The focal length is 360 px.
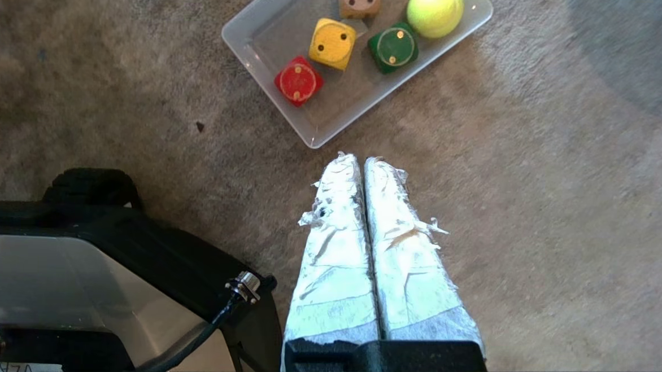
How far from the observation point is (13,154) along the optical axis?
54.8cm

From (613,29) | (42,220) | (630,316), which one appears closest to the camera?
(42,220)

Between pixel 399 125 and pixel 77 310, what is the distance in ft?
1.422

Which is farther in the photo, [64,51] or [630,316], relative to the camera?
[630,316]

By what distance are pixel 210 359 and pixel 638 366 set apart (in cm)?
75.4

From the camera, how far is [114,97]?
522 mm

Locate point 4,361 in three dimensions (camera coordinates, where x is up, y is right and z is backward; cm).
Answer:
(-17.2, -31.9, -34.9)

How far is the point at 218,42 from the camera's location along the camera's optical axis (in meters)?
0.498

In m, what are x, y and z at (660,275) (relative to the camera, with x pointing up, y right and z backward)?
(-0.150, 0.548, -0.599)

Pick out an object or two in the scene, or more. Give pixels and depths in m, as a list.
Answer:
- red die (298,80): 0.459 m
- box (328,132): 0.472 m

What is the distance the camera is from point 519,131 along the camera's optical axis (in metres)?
0.524

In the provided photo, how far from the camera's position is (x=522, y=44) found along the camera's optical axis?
491 millimetres

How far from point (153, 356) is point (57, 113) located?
15.86 inches

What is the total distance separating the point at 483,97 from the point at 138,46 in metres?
0.487

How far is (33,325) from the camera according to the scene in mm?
336

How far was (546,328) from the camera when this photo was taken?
62.8 centimetres

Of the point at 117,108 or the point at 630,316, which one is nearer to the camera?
the point at 117,108

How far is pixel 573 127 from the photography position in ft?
1.718
